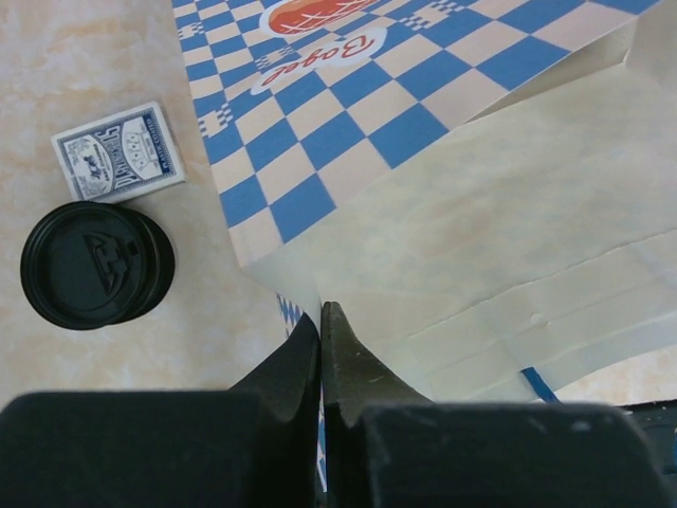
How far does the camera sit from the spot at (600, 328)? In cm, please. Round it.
about 39 centimetres
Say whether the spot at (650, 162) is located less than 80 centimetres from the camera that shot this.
yes
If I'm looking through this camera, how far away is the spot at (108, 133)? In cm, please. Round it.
about 35 centimetres
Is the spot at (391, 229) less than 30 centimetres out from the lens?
no
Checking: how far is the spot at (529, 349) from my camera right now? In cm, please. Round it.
about 38 centimetres
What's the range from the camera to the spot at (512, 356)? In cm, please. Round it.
about 38 centimetres
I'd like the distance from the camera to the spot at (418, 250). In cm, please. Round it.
about 39 centimetres
